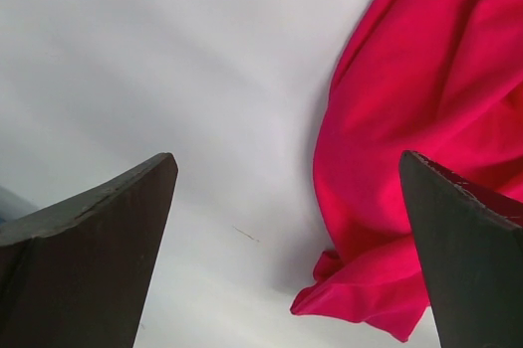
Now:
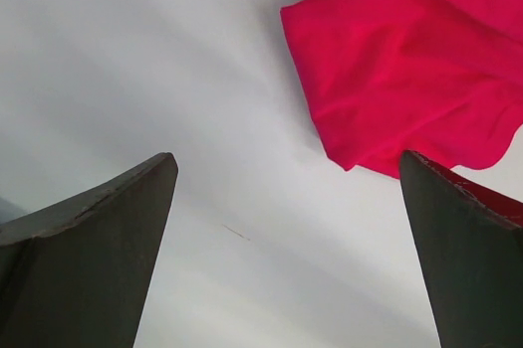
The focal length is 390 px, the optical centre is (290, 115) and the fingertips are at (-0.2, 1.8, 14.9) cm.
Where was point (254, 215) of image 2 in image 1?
[261, 216]
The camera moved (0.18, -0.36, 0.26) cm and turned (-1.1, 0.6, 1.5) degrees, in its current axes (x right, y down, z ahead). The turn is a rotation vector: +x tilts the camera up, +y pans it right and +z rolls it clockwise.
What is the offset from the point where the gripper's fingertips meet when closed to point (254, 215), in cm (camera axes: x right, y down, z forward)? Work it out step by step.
Match in image 1: (261, 216)
Lens distortion: small
Corrected for the turn = (261, 216) rotated by (1.1, -0.6, -1.5) degrees = (260, 209)
Disparity in x = 260 - 254 = 6 px, too small to triangulate
Depth by eye: about 28.8 cm
Right of the camera = (x - centre x) * depth / focal length = (254 - 290) * 28.8 / 390 = -2.7 cm
Down from the camera = (y - centre y) * depth / focal length = (215 - 115) * 28.8 / 390 = 7.4 cm
From the fingertips = (right, down, depth) - fingertips = (-2.7, 7.4, 28.8) - (-0.2, 1.8, 14.9) = (-2.5, 5.6, 13.9) cm
If I closed now, would that point be between the fingertips? no
